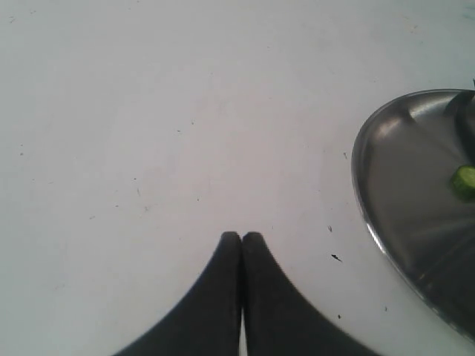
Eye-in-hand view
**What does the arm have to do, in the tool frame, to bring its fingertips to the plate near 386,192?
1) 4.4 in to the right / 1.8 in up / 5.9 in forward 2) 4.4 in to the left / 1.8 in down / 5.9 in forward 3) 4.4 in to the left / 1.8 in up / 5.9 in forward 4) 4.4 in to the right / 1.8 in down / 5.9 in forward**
4

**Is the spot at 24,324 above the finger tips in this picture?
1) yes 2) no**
2

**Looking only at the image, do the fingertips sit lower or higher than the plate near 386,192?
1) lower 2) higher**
1

